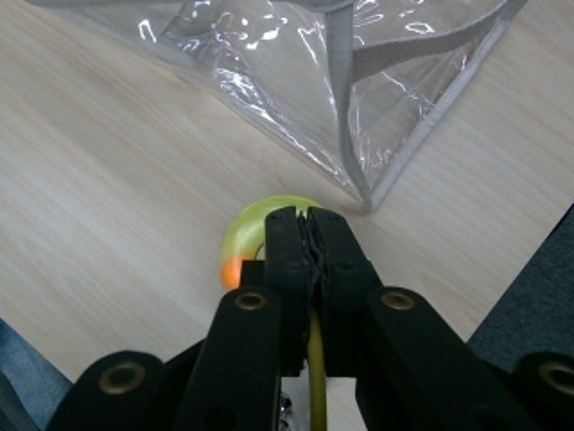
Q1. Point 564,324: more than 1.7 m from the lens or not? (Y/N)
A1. N

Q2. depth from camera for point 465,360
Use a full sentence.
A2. From where the picture was taken, point 465,360 is about 6 cm away.

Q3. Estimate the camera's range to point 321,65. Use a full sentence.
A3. Along the camera's viewing axis, point 321,65 is 34 cm out.

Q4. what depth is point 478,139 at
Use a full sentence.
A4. Seen from the camera, point 478,139 lies at a depth of 33 cm.

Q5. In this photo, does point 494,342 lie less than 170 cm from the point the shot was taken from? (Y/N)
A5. Y

